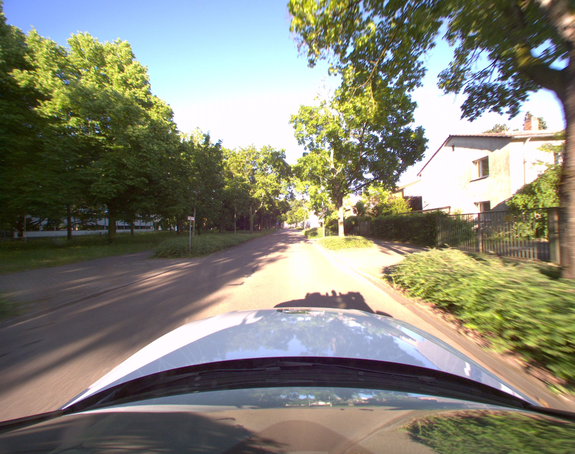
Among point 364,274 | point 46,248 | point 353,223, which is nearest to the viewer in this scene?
point 364,274

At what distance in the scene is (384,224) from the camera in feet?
59.0

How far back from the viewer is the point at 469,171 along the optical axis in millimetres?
15735

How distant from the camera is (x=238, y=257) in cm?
1159

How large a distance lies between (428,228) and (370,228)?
9014 mm

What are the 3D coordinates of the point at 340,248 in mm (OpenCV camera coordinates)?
(2969, 1360, 12932)

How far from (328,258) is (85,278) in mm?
9172

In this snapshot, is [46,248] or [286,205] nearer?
[46,248]

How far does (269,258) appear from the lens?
10.5 meters

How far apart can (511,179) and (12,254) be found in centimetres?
2951

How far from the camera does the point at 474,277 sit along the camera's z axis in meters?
3.11

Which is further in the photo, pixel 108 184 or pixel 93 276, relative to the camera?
pixel 108 184

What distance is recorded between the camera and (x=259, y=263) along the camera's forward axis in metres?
9.39

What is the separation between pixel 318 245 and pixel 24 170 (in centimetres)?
2247

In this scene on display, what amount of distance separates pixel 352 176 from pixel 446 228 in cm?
582

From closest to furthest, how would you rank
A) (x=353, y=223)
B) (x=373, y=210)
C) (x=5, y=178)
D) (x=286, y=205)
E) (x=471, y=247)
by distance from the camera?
(x=471, y=247), (x=5, y=178), (x=373, y=210), (x=353, y=223), (x=286, y=205)

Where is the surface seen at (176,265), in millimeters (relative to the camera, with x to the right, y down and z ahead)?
(-5150, 1758, 9658)

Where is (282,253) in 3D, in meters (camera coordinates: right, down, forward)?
(-0.53, 1.60, 12.39)

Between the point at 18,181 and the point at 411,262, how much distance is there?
1986 centimetres

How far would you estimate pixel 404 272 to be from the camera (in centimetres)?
475

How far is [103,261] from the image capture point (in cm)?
1024

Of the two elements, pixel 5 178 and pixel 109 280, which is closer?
pixel 109 280

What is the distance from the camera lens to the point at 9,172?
12.4 m
